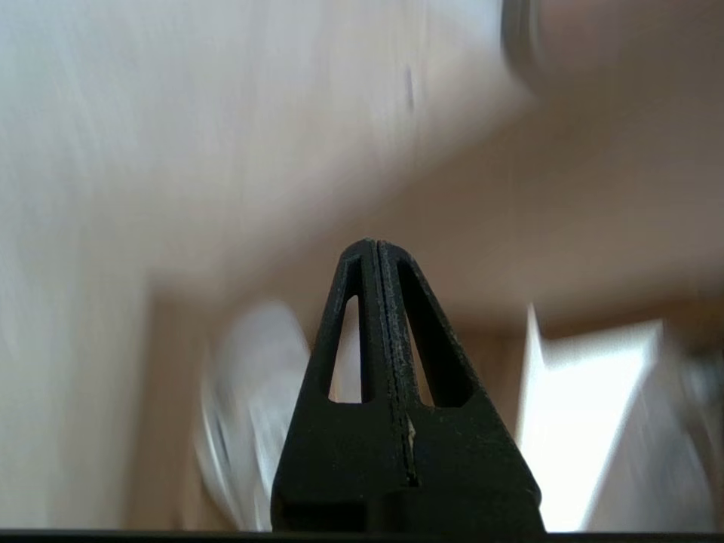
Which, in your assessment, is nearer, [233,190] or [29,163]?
[29,163]

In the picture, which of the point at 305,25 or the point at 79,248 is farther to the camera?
the point at 305,25

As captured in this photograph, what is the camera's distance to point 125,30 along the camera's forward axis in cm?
41.8

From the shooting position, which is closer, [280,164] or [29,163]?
[29,163]

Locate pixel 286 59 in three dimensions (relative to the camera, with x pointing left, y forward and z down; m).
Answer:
(0.084, 0.534, -0.232)

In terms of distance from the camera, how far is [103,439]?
384mm

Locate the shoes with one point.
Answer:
(249, 406)

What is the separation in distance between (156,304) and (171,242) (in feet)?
0.19

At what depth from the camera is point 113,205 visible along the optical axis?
40.1cm

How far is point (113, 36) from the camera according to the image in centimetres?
41.0

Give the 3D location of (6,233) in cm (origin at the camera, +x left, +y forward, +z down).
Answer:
(26.5, 34.7, -2.8)

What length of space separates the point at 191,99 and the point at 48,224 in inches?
6.89

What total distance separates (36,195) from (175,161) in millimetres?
120

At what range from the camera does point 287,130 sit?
1.740 ft

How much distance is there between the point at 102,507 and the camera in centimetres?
38.2

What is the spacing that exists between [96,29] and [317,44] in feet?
0.81

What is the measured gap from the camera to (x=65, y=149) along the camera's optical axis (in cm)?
38.0

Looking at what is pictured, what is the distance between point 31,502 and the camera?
1.145ft
